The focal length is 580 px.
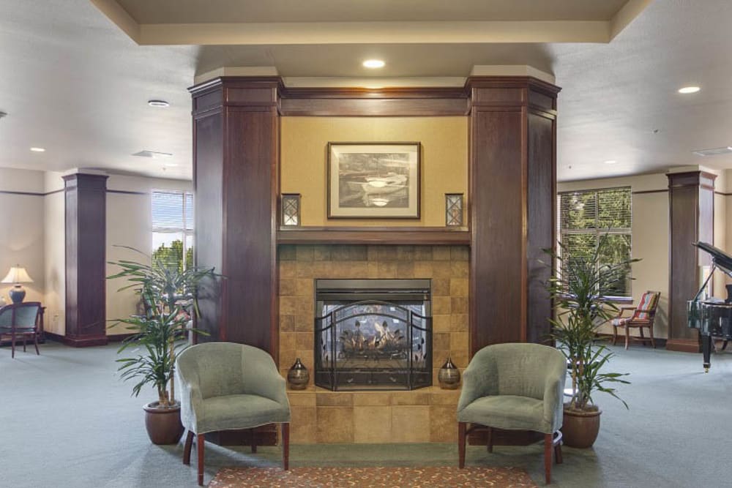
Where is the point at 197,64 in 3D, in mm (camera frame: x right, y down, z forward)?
(-1218, -1300, 4199)

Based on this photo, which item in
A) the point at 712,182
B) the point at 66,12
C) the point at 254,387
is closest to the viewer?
the point at 66,12

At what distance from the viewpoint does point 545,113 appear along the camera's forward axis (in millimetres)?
4523

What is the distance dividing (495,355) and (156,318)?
2460mm

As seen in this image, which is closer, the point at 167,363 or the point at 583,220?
the point at 167,363

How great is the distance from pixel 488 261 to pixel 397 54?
1631 mm

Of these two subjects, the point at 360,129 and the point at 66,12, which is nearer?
the point at 66,12

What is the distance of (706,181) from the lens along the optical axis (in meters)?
8.90

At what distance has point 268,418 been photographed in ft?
12.2

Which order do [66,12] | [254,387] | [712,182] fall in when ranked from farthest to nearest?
[712,182], [254,387], [66,12]

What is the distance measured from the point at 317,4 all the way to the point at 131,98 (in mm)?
2317

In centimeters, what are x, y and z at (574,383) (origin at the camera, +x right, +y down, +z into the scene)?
(157, 105, 438)

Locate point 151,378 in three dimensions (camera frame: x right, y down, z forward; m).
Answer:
(-1.57, 0.99, 4.26)

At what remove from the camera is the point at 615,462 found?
400cm

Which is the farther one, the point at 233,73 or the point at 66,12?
the point at 233,73

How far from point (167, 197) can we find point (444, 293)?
722 cm

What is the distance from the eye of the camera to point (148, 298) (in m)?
4.23

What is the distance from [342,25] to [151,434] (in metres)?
3.22

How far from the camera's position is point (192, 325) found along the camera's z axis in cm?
452

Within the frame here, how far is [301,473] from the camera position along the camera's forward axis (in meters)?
3.74

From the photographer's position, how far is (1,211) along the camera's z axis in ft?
30.3

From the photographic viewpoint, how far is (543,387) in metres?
3.95

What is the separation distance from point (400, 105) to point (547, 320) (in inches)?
79.6
